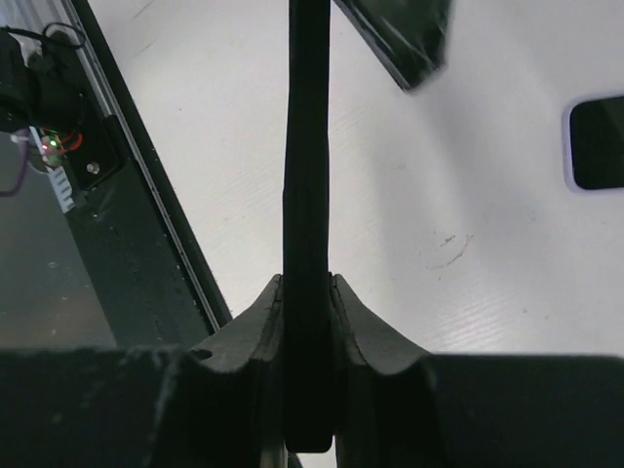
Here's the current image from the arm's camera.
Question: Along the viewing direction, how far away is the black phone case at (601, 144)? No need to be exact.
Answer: approximately 29 cm

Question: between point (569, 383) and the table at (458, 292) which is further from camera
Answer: the table at (458, 292)

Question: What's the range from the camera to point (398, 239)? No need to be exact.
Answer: approximately 35 cm

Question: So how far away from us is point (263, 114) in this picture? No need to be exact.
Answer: approximately 39 cm

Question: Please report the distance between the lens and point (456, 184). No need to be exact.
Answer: approximately 33 cm

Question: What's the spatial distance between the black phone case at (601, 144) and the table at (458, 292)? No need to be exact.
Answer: approximately 16 cm

